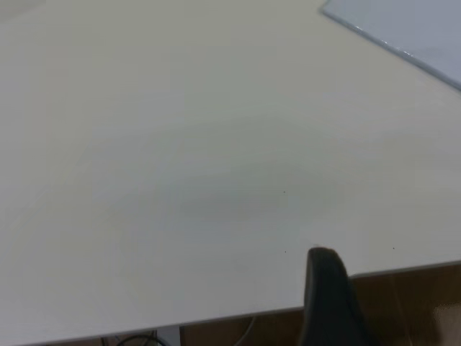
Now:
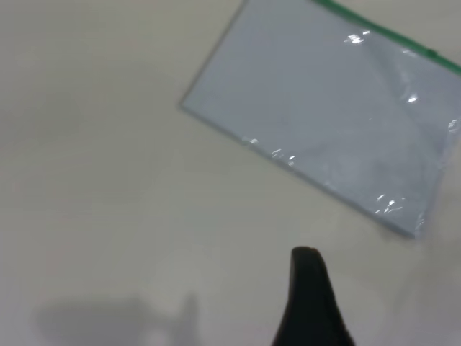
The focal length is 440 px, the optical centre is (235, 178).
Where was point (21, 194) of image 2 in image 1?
[192, 57]
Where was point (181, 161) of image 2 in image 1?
[312, 46]
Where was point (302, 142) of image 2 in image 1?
[424, 40]
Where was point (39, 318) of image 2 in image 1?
[191, 133]
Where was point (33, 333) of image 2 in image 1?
[185, 141]
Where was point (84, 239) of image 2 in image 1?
[230, 89]
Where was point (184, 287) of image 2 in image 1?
[300, 132]
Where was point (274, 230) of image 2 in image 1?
[387, 103]
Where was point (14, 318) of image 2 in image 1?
[174, 130]
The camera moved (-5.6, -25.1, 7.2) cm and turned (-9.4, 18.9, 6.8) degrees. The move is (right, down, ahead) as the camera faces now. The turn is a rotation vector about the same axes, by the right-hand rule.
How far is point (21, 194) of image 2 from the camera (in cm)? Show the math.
Same point in image 1: (192, 57)
Lens distortion: small
Corrected for the turn = (192, 57) rotated by (9.4, -18.9, -6.8) degrees = (4, -26)
Shift in y = -26 − 194 = -220 px
Pixels from centre = -26 − 178 = -204 px
Depth = (focal length × move down − pixels from centre × move ahead) / shift = (440 × (-25.1) − (-204) × 7.2) / (-220) = (-11044 − (-1468.8)) / (-220) = -9575.2 / (-220) = 43.5 cm
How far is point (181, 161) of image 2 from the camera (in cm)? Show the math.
Same point in image 1: (312, 46)
Lens distortion: small
Corrected for the turn = (312, 46) rotated by (9.4, -18.9, -6.8) degrees = (144, -39)
Shift in y = -39 − 161 = -200 px
Pixels from centre = -39 − 178 = -217 px
Depth = (focal length × move down − pixels from centre × move ahead) / shift = (440 × (-25.1) − (-217) × 7.2) / (-200) = (-11044 − (-1562.4)) / (-200) = -9481.6 / (-200) = 47.4 cm
